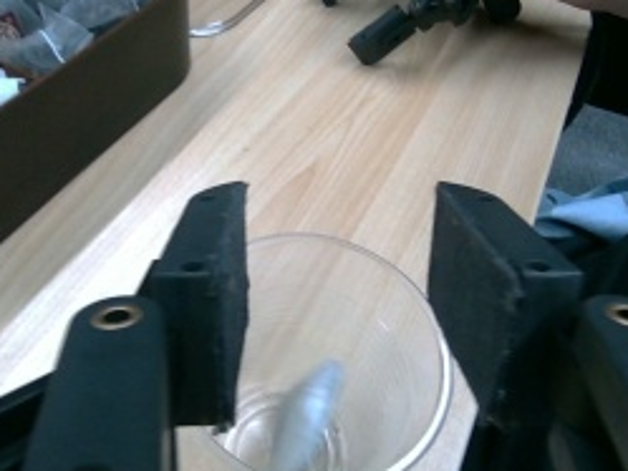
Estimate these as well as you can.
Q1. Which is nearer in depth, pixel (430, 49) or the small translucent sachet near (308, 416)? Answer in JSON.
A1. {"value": "small translucent sachet near (308, 416)"}

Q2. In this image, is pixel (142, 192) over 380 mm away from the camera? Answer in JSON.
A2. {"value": false}

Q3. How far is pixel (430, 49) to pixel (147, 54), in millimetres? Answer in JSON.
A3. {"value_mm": 206}

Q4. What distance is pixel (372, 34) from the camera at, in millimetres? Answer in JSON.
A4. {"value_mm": 349}

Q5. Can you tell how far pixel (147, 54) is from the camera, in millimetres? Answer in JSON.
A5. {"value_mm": 289}

